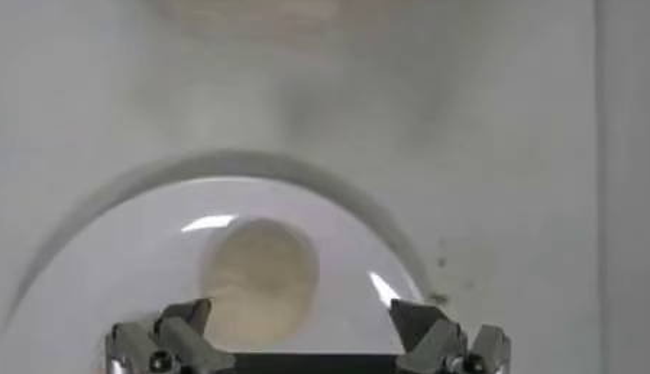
Work out how far the surface at (x=219, y=79) is from the camera's viewpoint. Measure in mm. -> about 357 millimetres
From where this photo was taken, how far away is the surface at (x=388, y=264)? Measure in mm. -> about 342 millimetres
From the camera, how far is the plate seen at (x=102, y=305)? Measure in mm. -> about 306 millimetres
Which one is more in the foreground, the surface at (x=591, y=313) or the bun seen at (x=259, y=274)? -> the bun seen at (x=259, y=274)
At what distance from the camera does the surface at (x=226, y=289) appear? Measure in mm. -> about 333 millimetres
Judging from the image, how far is the plate seen at (x=102, y=305) from the bun seen at (x=259, y=274)? Measure in mm. -> about 110 millimetres
Report the depth value at the surface at (x=97, y=35). Measure in mm. -> about 339 millimetres
